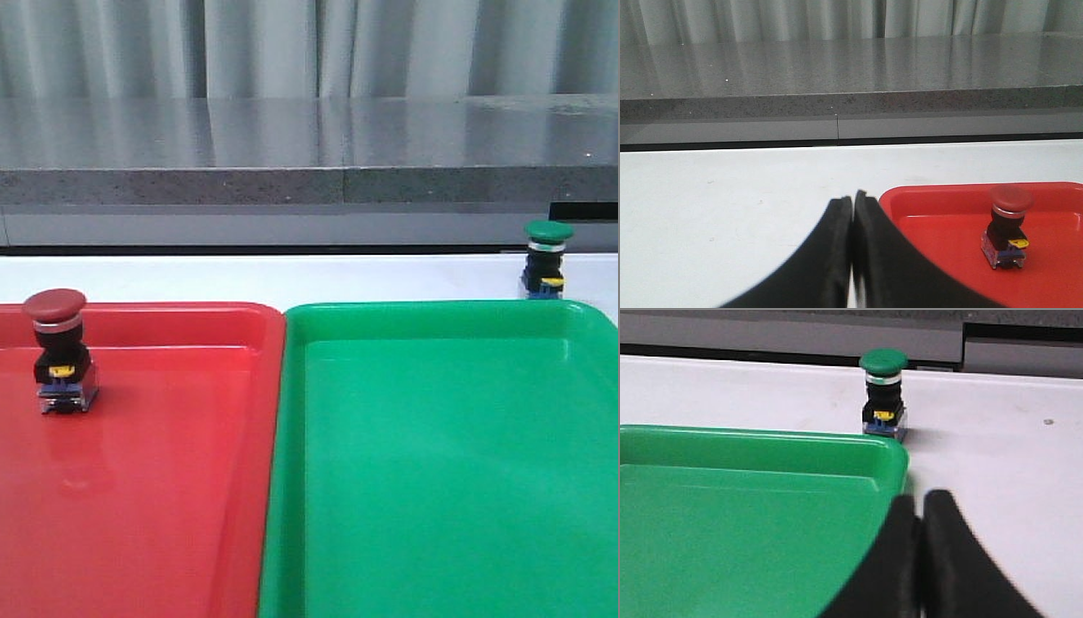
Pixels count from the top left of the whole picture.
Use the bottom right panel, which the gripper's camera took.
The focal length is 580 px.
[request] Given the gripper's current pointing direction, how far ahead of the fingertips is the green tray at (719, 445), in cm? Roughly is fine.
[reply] 31 centimetres
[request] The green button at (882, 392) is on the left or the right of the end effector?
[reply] left
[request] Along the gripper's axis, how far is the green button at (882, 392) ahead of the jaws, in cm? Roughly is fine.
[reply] 33 centimetres
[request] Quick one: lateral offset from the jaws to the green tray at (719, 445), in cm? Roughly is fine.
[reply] 15 centimetres left
